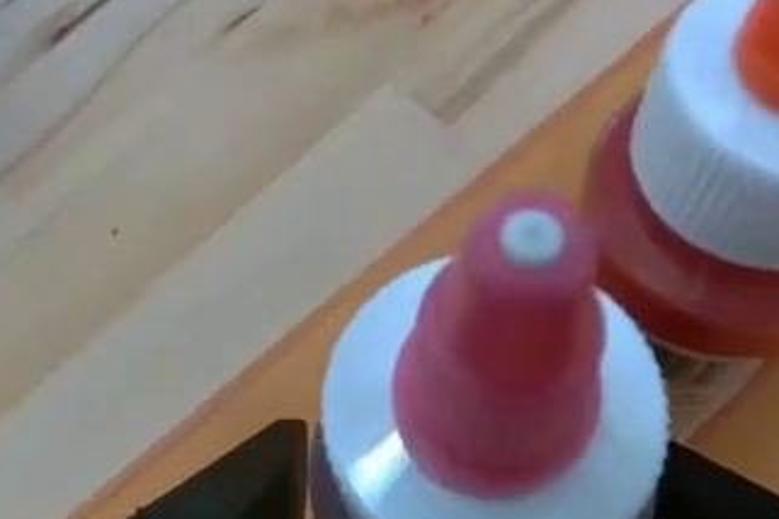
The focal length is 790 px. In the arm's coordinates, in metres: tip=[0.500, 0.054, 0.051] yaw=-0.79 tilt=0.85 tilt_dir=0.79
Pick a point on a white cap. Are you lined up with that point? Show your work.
White cap: at (391, 495)
Spot straight below the gripper: (457, 457)
Error right in the image ≈ -0.008 m
Error up in the image ≈ -0.016 m
Image right, in the arm's axes = (cos(yaw), sin(yaw)) = (cos(-0.79), sin(-0.79)) = (0.704, -0.710)
Image up, in the arm's axes = (-sin(yaw), cos(yaw)) = (0.710, 0.704)
Move = error right * image right + error up * image up = -0.008 * (0.704, -0.710) + (-0.016) * (0.710, 0.704) = (-0.017, -0.006) m
Target = tip + move = (0.500, 0.054) + (-0.017, -0.006) = (0.483, 0.048) m
Length of the move = sqrt((-0.017)^2 + (-0.006)^2) = 0.018 m
Lined up (within 0.02 m)? 0.018 < 0.02, so yes
